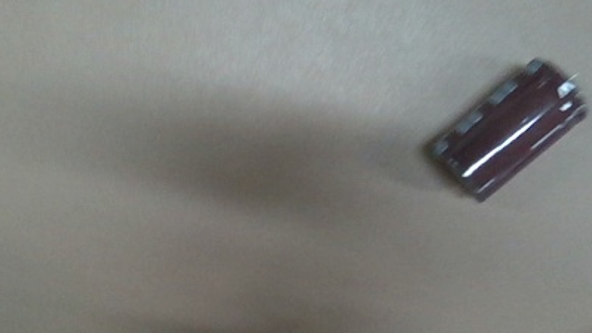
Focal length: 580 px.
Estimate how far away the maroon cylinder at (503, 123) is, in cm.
21.9
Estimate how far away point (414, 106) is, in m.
0.234
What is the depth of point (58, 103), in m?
0.237
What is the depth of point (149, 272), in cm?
25.6
